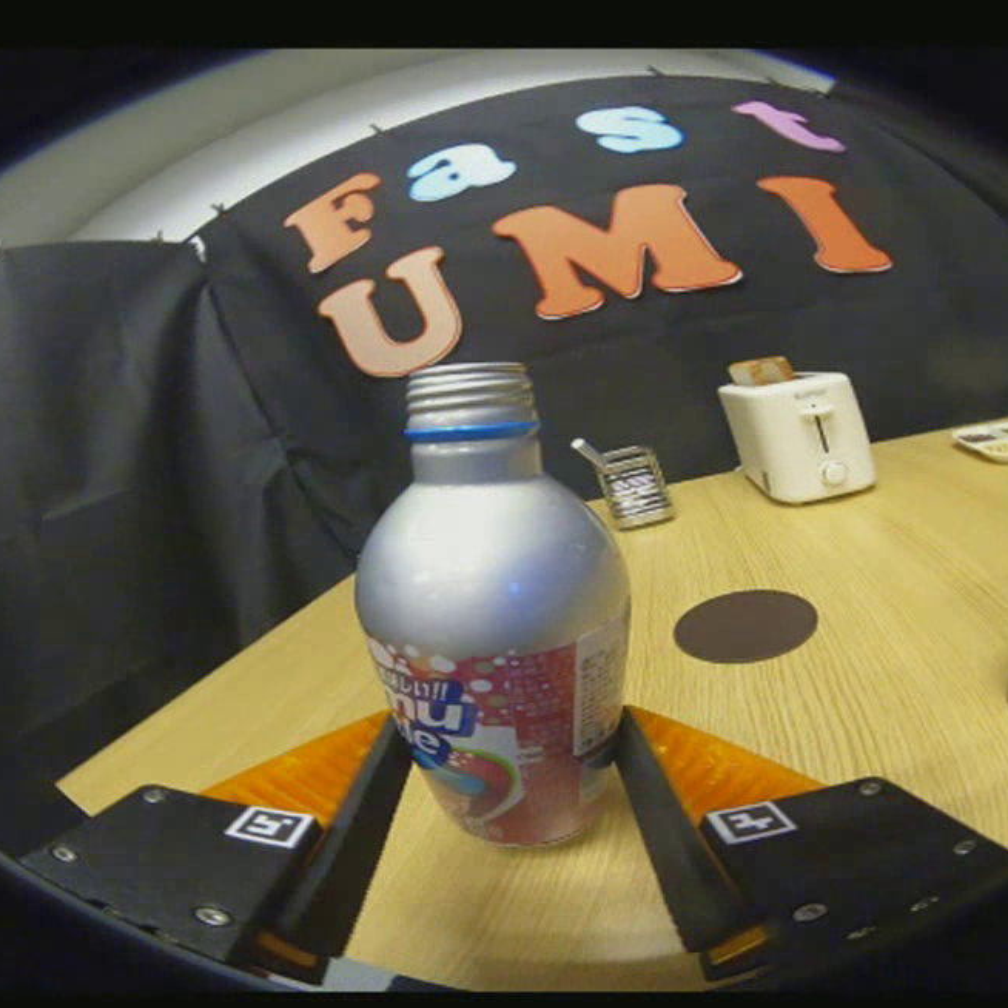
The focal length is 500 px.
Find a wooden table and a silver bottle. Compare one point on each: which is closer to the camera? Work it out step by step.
Wooden table: pixel (885, 706), depth ≈ 17.5 cm
Silver bottle: pixel (492, 583), depth ≈ 9.9 cm
Compare the depths: 9.9 < 17.5
Answer: silver bottle
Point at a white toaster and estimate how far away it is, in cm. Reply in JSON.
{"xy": [800, 435], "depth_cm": 43.6}
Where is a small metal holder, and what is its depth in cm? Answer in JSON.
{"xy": [634, 483], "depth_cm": 59.8}
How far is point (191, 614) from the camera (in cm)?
97.3
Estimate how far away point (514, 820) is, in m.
0.126
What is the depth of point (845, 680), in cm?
20.9
